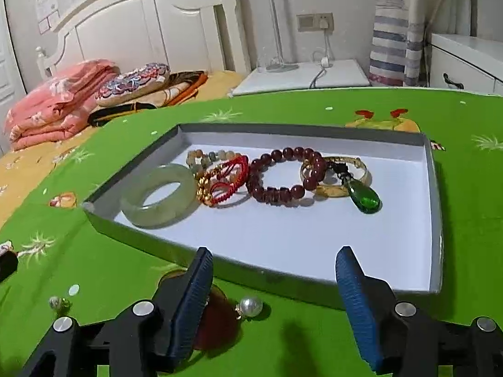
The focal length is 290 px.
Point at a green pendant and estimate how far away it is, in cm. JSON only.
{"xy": [363, 195], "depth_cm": 21.5}
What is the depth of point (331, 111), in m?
0.385
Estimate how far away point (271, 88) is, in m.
1.048
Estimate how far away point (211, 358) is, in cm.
14.0
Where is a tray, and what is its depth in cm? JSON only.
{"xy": [281, 249], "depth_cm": 20.0}
